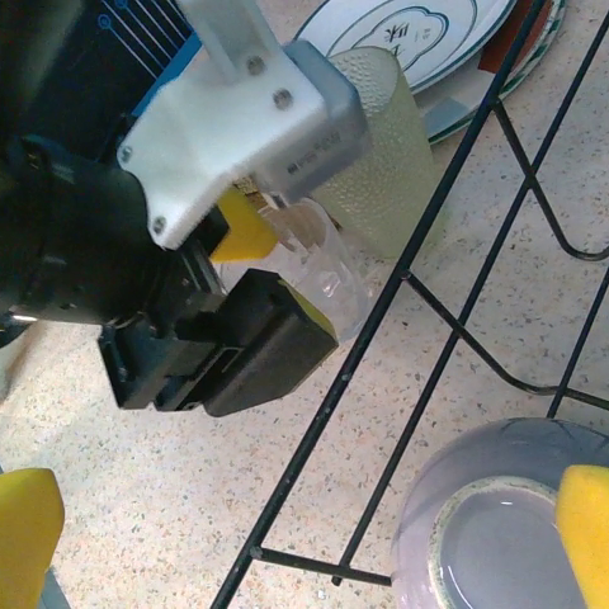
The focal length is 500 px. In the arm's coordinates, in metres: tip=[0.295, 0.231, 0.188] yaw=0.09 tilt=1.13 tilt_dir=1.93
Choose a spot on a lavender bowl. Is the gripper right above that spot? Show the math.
Lavender bowl: at (501, 539)
Where the gripper would land: (443, 554)
Offset right in the image: about 0.018 m
Offset up in the image: about 0.002 m
Image right, in the arm's axes = (cos(yaw), sin(yaw)) = (cos(0.09), sin(0.09)) = (0.996, 0.090)
Image up, in the arm's axes = (-sin(yaw), cos(yaw)) = (-0.090, 0.996)
Move = offset right * image right + offset up * image up = 0.018 * (0.996, 0.090) + 0.002 * (-0.090, 0.996) = (0.018, 0.004) m
Target = tip + move = (0.295, 0.231) + (0.018, 0.004) = (0.313, 0.235) m
Length of the move = sqrt(0.018^2 + 0.004^2) = 0.018 m
Lined up (within 0.02 m)? 0.018 < 0.02, so yes
